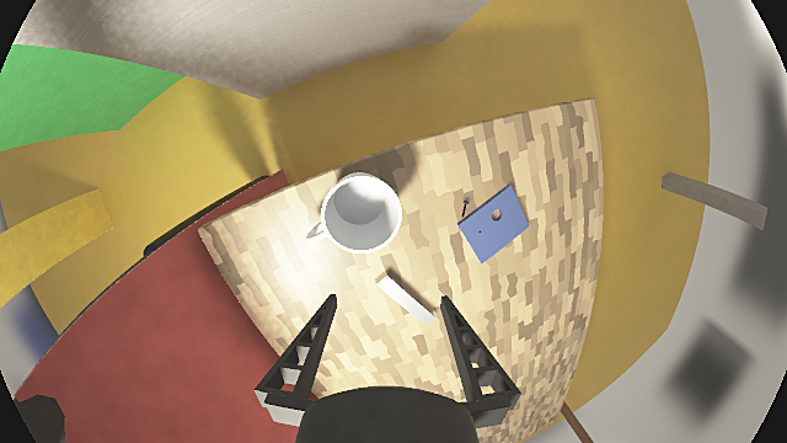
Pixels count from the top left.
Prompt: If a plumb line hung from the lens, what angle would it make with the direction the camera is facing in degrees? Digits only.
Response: 21

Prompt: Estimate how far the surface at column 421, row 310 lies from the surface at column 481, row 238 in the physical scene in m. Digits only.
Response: 0.169

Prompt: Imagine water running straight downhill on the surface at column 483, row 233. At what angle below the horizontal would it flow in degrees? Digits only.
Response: 0

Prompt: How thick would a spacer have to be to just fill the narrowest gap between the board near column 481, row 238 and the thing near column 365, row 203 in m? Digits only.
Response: 0.122

